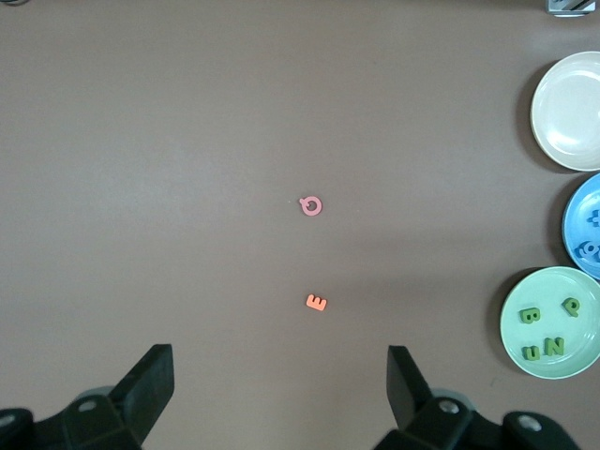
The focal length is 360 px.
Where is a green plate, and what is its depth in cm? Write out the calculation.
Pixel: (553, 307)
Endpoints: (549, 267), (549, 378)
Span in pixels = 378 - 267 = 111 px
Real span: about 19.5 cm
Depth = focal length * real span / span in pixels = 360 * 19.5 / 111 = 63.2 cm
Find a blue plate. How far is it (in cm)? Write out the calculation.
Pixel: (582, 213)
Endpoints: (581, 185), (581, 269)
Span in pixels = 269 - 185 = 84 px
Real span: about 14.5 cm
Depth = focal length * real span / span in pixels = 360 * 14.5 / 84 = 62.1 cm
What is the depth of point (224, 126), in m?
0.61
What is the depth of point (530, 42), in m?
0.63
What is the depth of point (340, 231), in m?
0.63
